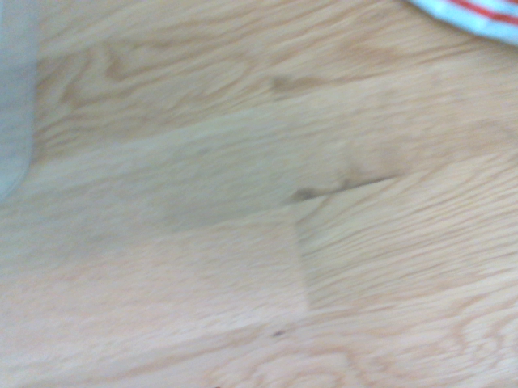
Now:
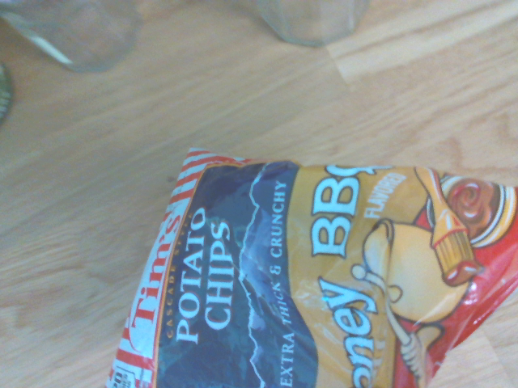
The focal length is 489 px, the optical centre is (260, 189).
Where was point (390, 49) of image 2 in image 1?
out of view
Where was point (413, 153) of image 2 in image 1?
out of view
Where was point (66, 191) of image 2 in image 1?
out of view
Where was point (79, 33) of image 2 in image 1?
out of view
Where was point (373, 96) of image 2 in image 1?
out of view
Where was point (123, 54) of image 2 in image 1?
out of view
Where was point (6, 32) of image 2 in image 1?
out of view
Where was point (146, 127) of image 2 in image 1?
out of view
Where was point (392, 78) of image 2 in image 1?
out of view
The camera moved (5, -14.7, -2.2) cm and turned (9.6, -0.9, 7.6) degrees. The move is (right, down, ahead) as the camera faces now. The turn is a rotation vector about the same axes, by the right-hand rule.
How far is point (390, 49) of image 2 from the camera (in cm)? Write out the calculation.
Match in image 1: out of view, so can't triangulate
Depth by eye ≈ 34.3 cm
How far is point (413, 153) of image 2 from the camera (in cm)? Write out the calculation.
Match in image 1: out of view, so can't triangulate
Depth by eye ≈ 32.5 cm
